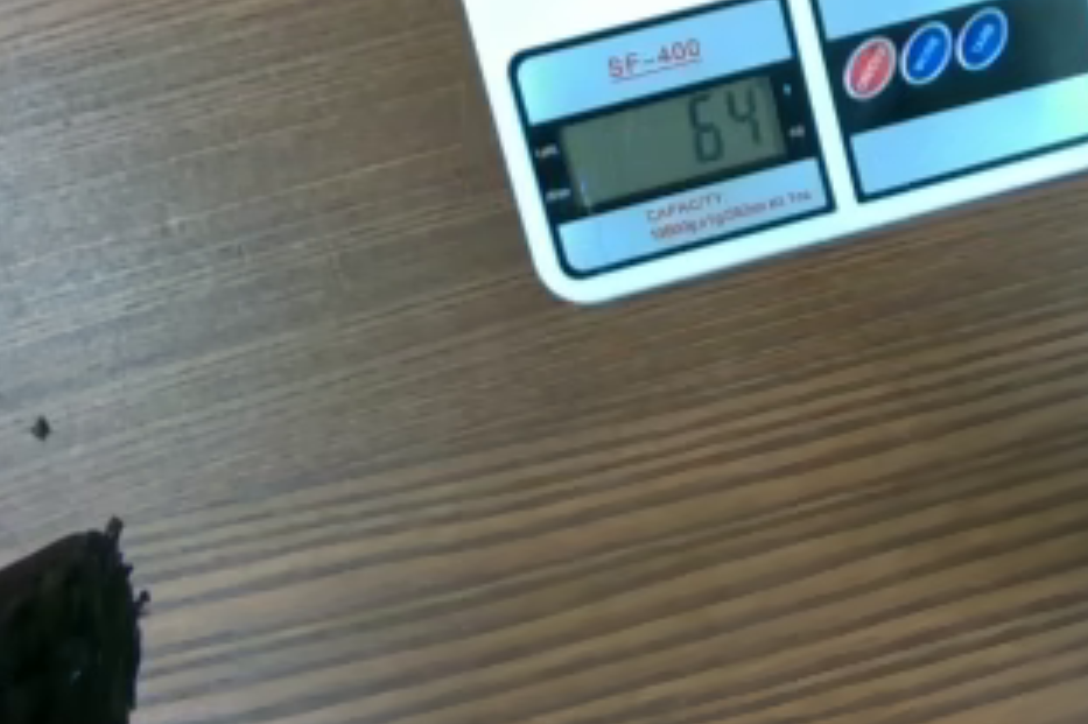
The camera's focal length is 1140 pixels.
From the image, the width of the display at (652, 148) is estimated at 2.1 cm.
The small scale at (792, 78) and the display at (652, 148) sit about 3.7 cm from each other.
At its longest, the display at (652, 148) measures roughly 5.0 cm.
Seen from the camera, the display at (652, 148) lies at a depth of 27.0 cm.
